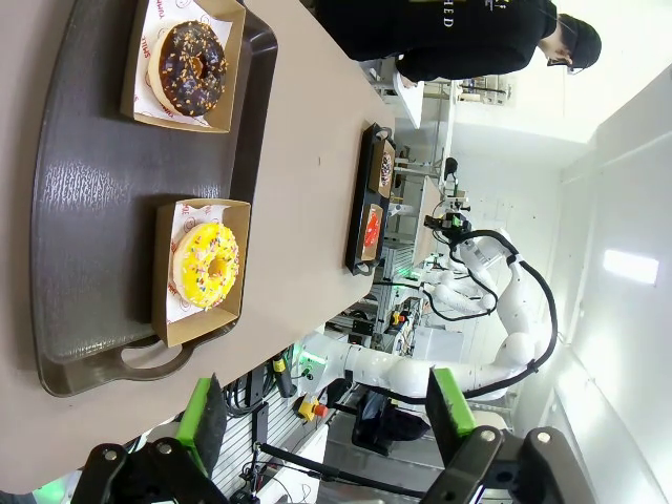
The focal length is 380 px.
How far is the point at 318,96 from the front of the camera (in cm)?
63.3

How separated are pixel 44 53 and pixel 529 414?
530.3 centimetres

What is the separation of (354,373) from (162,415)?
30.83 inches

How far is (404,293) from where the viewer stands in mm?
2886

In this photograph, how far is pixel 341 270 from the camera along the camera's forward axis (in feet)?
3.031

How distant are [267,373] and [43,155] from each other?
32.91 inches

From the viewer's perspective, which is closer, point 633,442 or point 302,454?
point 302,454

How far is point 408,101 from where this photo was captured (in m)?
1.416

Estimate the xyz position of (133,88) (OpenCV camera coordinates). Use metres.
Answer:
(-0.161, -0.134, 0.253)

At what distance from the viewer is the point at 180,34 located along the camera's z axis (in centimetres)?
27.1

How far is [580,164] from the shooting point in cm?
377.4

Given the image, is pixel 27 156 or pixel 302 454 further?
pixel 302 454

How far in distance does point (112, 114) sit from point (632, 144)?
3.812 metres

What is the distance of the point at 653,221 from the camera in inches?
87.12

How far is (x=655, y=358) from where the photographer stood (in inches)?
75.32

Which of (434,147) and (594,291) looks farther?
(434,147)

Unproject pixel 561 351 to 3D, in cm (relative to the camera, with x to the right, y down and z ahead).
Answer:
(249.0, 104.4, 359.4)
